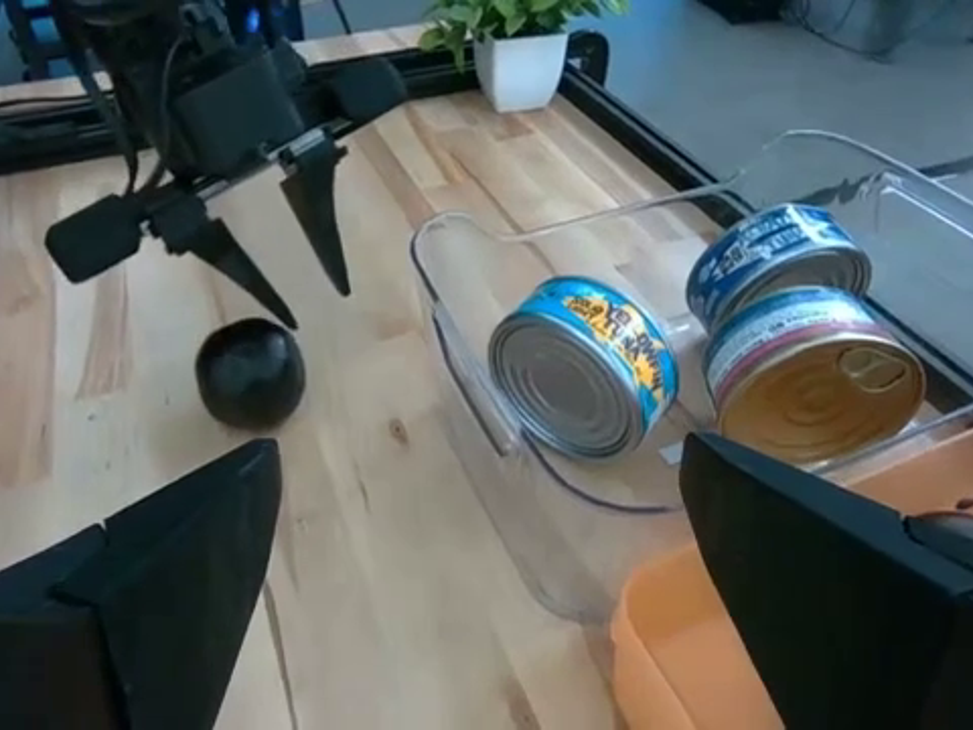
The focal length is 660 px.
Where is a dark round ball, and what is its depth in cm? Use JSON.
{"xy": [250, 374], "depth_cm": 32.1}
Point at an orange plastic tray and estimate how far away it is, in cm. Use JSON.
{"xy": [692, 637], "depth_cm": 26.7}
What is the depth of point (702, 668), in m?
0.259
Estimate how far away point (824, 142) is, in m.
0.348
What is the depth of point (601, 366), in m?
0.273
